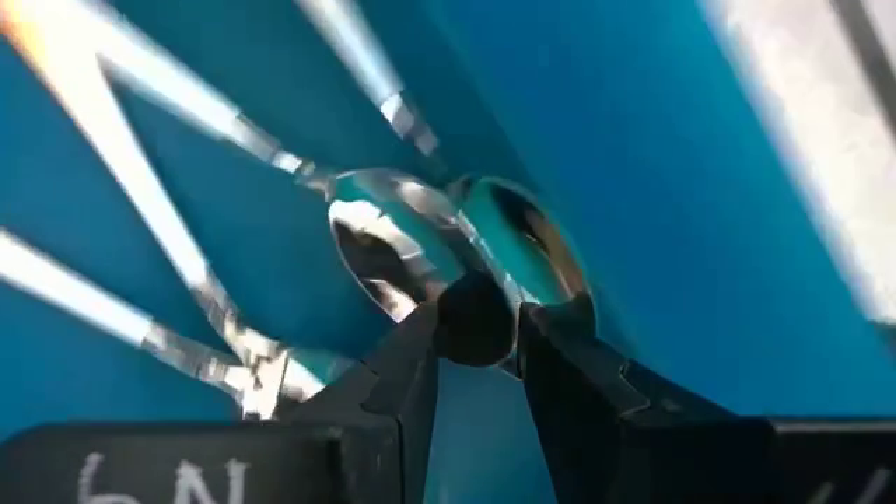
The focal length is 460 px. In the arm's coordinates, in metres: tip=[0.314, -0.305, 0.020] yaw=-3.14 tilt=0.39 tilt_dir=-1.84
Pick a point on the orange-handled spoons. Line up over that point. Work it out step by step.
Orange-handled spoons: pixel (525, 244)
Where the gripper would land: (488, 324)
Gap right in the picture ≈ 0.009 m
Gap up in the picture ≈ 0.019 m
Picture right, in the arm's axes = (cos(yaw), sin(yaw)) = (cos(-3.14), sin(-3.14)) = (-1.000, -0.002)
Picture up, in the arm's axes = (-sin(yaw), cos(yaw)) = (0.002, -1.000)
Move = gap right × picture right + gap up × picture up = 0.009 × (-1.000, -0.002) + 0.019 × (0.002, -1.000) = (-0.009, -0.019) m
Goal = tip + move = (0.314, -0.305) + (-0.009, -0.019) = (0.305, -0.324) m
Distance to move = √((-0.009)² + (-0.019)²) = 0.021 m
Lined up to begin with (within 0.02 m)? 0.021 ≥ 0.02, so no
